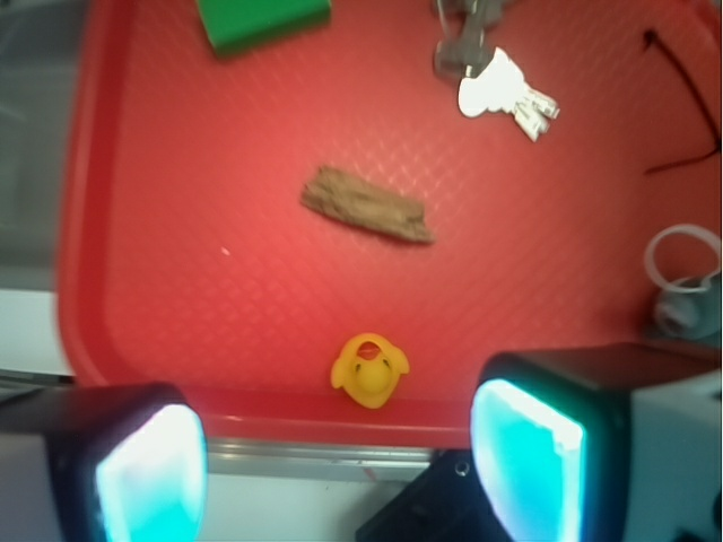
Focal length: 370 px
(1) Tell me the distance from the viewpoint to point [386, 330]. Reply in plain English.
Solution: Close to 18.7 centimetres.
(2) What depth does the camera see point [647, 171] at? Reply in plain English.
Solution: 19.3 centimetres, roughly.
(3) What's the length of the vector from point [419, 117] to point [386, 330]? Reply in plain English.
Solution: I get 10.9 centimetres.
